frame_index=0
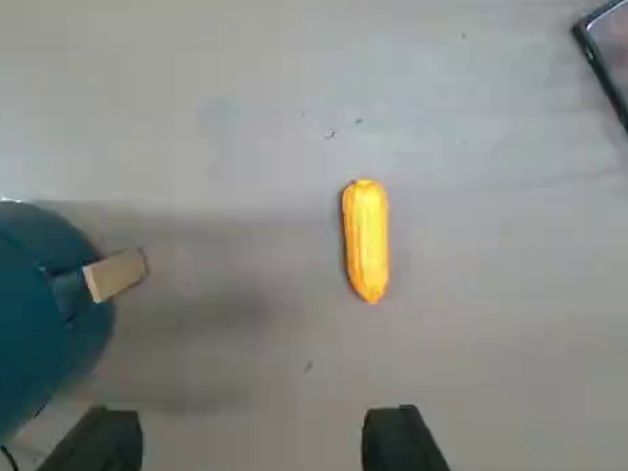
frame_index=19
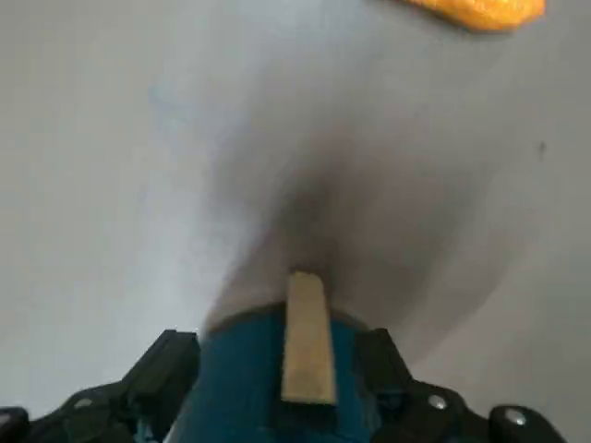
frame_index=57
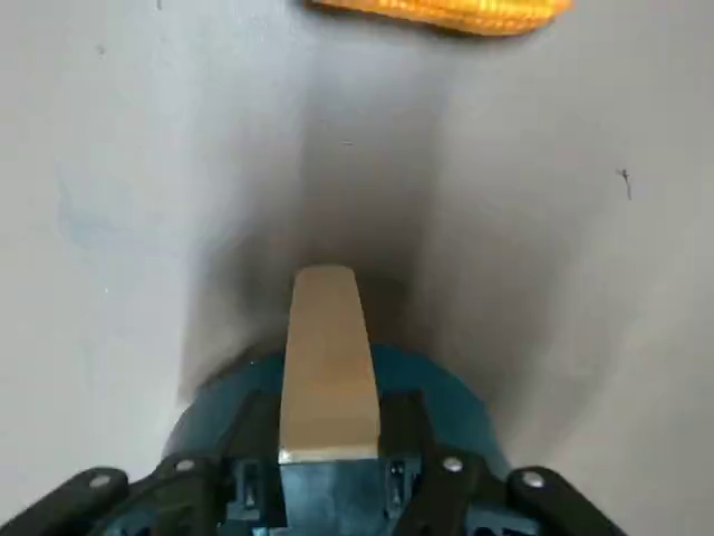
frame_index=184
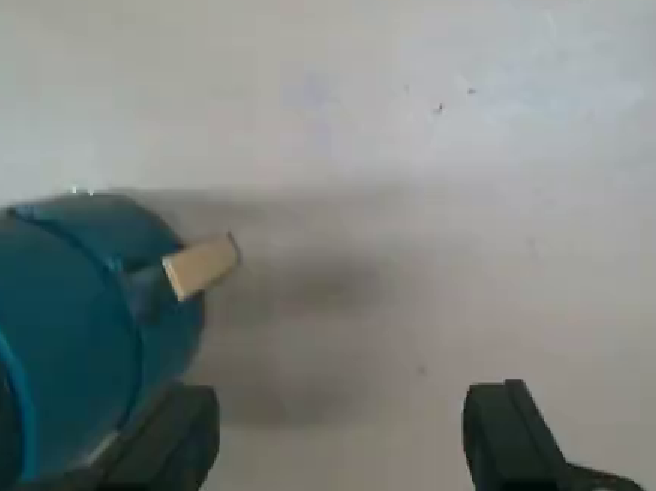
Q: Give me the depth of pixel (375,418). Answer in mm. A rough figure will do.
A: That's 609 mm.
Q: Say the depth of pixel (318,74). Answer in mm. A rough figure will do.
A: About 551 mm from the camera.
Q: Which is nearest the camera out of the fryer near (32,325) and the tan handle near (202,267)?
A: Pretty sure it's the fryer.
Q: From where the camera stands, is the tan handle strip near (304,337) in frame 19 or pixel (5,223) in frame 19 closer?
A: It looks like the tan handle strip near (304,337) in frame 19 is nearer.
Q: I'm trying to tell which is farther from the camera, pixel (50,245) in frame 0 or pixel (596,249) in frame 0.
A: Pixel (596,249) in frame 0.
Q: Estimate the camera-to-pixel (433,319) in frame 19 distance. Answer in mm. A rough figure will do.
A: The depth is 380 mm.
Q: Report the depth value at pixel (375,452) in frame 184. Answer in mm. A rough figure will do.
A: I'd say 616 mm.
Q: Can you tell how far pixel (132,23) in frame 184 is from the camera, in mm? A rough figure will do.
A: Approximately 567 mm.
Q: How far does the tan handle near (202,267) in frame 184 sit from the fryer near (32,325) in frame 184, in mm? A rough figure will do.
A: Close to 156 mm.
